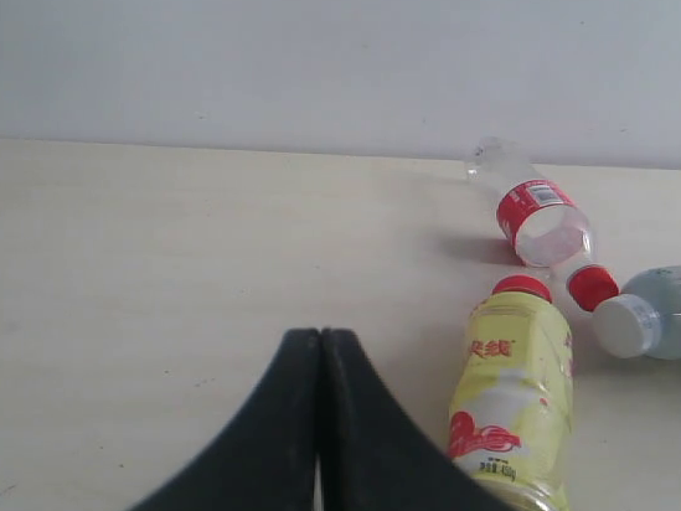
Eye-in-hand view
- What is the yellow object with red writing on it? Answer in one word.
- Bottle
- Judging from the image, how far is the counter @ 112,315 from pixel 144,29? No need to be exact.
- 32 centimeters.
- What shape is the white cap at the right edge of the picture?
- It is round, like a short cylinder.
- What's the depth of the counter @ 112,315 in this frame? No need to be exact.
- 42 centimeters.
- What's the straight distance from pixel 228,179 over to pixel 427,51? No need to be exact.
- 25 centimeters.
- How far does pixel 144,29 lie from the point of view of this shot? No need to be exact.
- 59 centimeters.
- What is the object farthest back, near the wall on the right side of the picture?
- It is a clear plastic bottle with a red label.
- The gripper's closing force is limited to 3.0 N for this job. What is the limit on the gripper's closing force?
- The closing force is limited to 3.0 N.
